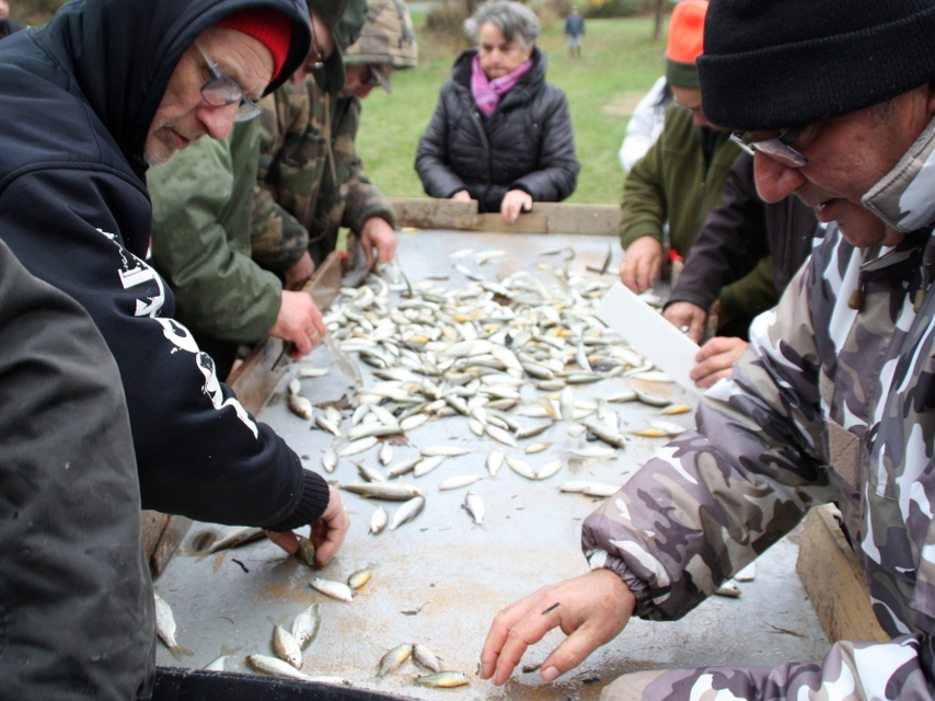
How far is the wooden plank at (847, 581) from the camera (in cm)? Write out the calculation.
Edges: (812, 508), (873, 640)
True span: about 31.3 cm
Apparent span = sqrt((873 - 812)^2 + (640 - 508)^2) = 145 px
Focal length: about 790 px
Distance from the camera = focal length * true span / apparent span = 790 * 31.3 / 145 = 170.5 cm
